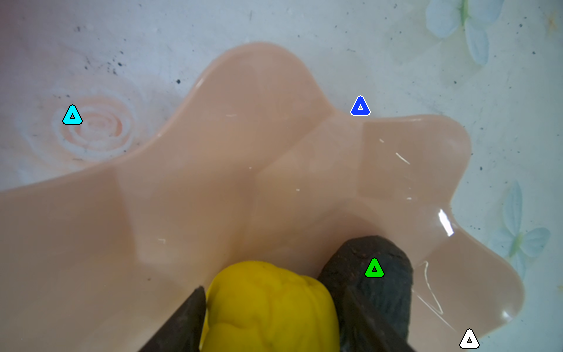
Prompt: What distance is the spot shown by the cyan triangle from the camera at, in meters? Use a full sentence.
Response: The distance between the lens and the spot shown by the cyan triangle is 0.104 meters.

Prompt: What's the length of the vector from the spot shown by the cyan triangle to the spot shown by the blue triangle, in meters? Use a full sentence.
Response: The actual distance between the spot shown by the cyan triangle and the spot shown by the blue triangle is close to 0.183 meters.

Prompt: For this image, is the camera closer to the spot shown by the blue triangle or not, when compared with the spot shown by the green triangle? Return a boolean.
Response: False

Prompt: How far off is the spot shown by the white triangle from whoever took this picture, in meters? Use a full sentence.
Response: The camera is separated from the spot shown by the white triangle by 0.126 meters.

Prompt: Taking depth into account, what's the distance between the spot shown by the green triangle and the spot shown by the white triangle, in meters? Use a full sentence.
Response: From the spot shown by the green triangle to the spot shown by the white triangle it is 0.097 meters.

